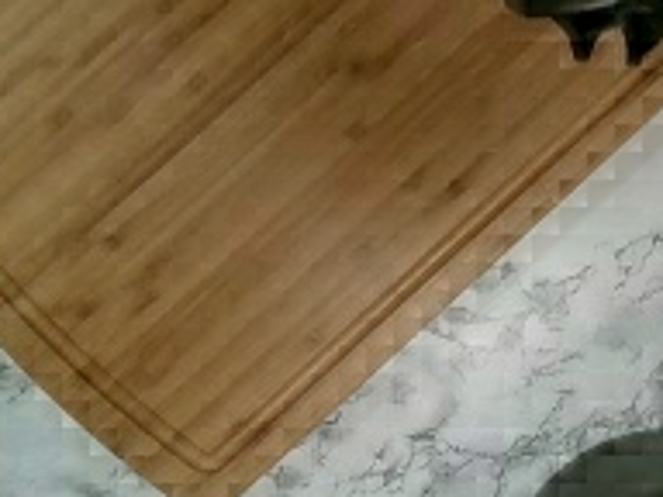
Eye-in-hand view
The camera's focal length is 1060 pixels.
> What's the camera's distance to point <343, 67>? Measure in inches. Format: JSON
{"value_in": 19}
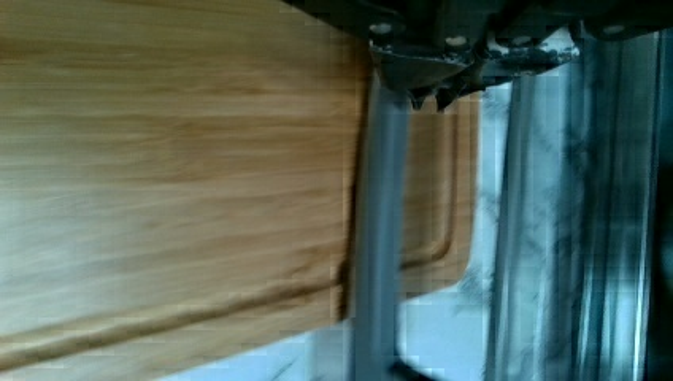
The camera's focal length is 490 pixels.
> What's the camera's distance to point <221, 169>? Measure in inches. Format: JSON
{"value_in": 7}
